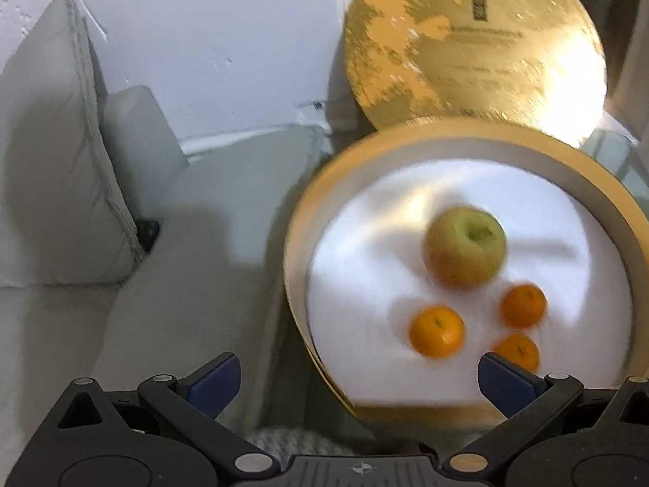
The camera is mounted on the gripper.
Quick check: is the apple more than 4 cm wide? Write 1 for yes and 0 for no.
1
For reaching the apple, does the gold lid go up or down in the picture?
down
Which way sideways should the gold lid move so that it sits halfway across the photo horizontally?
left
